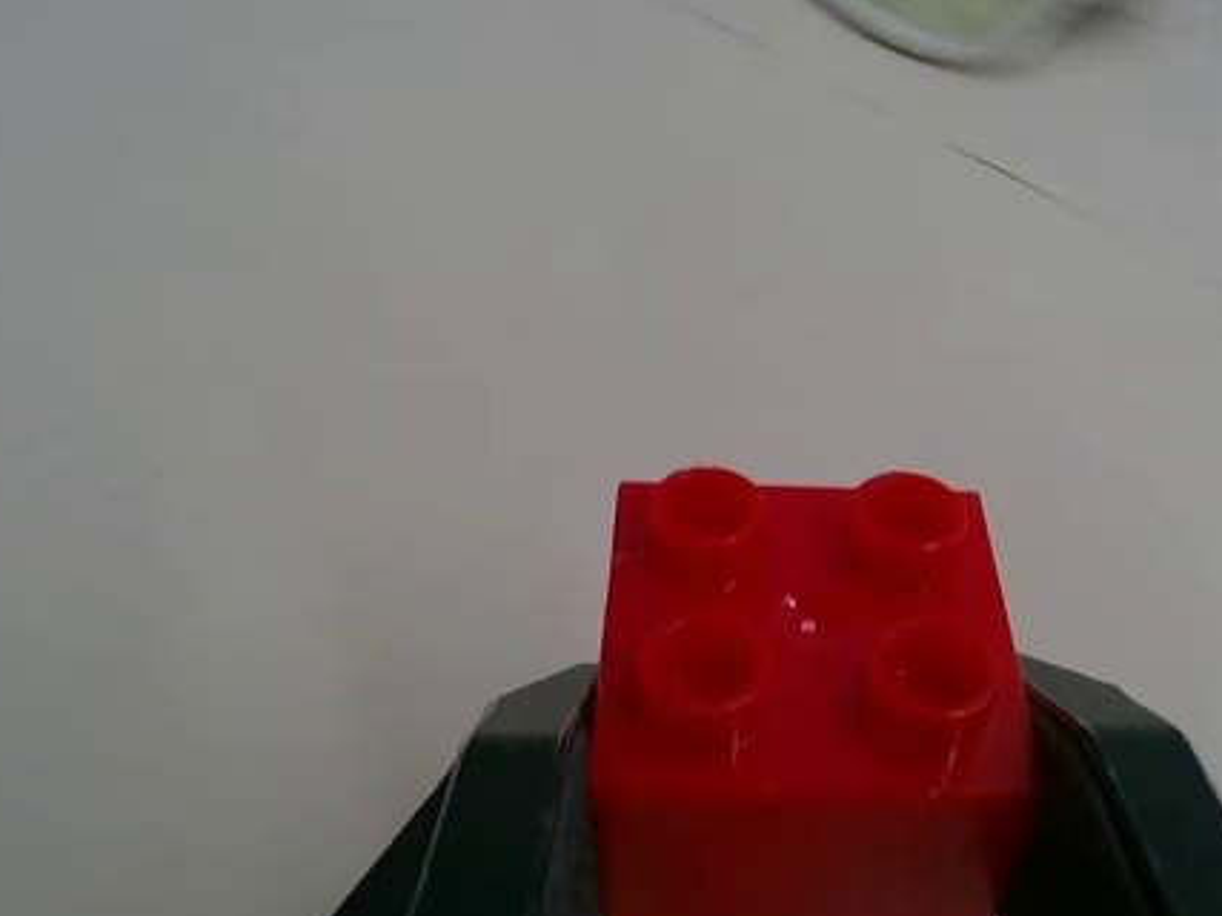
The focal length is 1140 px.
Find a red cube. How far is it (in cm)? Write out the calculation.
Position in the image: (802, 728)
Endpoints: (593, 744), (1031, 744)
Size in pixels = 1031 - 593 = 438 px
Actual size: about 3.0 cm
Depth = focal length * actual size / size in pixels = 1140 * 3.0 / 438 = 7.8 cm
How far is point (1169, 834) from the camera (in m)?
0.065
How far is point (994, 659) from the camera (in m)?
0.075
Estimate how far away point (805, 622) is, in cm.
8.4
